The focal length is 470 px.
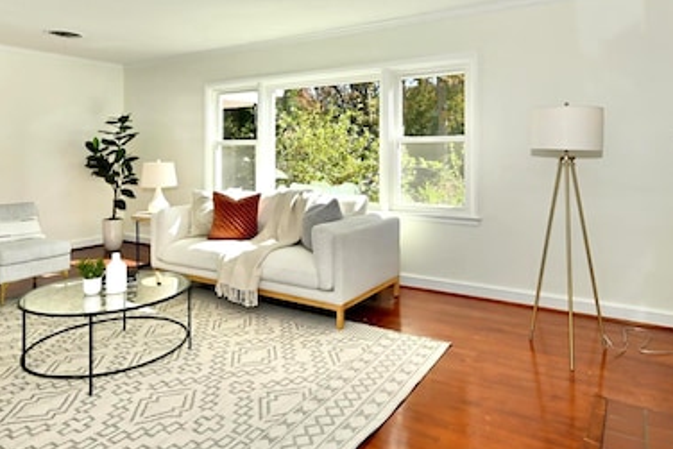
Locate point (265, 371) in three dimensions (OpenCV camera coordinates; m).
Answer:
(-0.39, 0.80, 2.82)

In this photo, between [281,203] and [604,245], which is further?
[281,203]

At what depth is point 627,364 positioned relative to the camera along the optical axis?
2.82 meters

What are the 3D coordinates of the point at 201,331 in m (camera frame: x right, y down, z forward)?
(-0.92, 0.71, 3.40)

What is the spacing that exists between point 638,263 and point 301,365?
245 centimetres

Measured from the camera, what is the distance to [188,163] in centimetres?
596

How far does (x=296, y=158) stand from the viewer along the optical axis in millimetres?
5053

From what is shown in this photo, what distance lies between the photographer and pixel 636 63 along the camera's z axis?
3136 millimetres

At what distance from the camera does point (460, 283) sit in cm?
410

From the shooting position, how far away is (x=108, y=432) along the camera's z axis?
7.47 feet

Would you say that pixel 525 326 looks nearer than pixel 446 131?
Yes

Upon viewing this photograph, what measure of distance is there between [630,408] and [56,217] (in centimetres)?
619

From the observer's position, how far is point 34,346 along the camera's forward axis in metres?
3.19

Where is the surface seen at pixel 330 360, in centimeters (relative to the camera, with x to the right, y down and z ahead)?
(-3, 78, 294)

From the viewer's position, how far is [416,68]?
413cm

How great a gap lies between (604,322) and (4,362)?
3.89 m

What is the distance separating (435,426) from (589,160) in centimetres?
230

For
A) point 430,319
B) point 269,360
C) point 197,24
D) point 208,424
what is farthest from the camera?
point 197,24

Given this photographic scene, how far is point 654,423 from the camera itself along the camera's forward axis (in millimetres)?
2192

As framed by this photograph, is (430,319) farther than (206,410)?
Yes

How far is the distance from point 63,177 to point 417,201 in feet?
14.9

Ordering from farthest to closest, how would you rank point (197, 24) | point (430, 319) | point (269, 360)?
point (197, 24) → point (430, 319) → point (269, 360)

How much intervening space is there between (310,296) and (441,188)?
1546 millimetres
